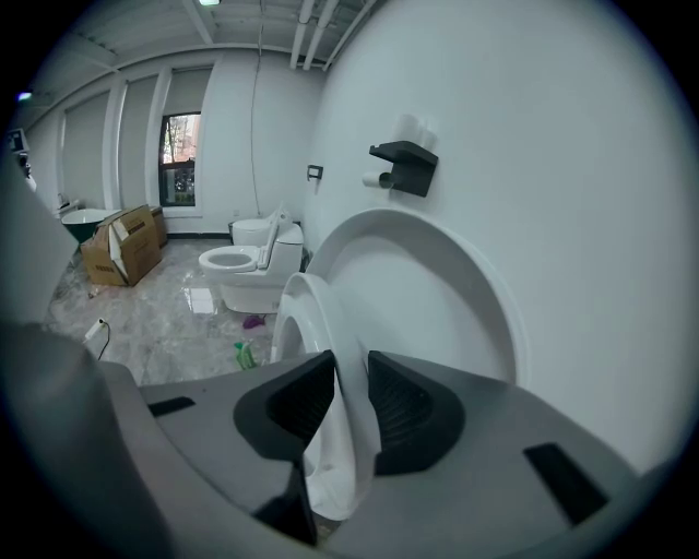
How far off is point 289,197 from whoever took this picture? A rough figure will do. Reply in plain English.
The picture puts point 289,197 at a depth of 2.26m.
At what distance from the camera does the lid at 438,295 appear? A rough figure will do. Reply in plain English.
From the lens, the lid at 438,295 is about 0.13m away.
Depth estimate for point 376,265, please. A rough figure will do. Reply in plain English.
Point 376,265 has a depth from the camera of 0.21m.
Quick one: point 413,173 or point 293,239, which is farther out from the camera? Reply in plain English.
Of point 293,239 and point 413,173, the one with the larger depth is point 293,239.
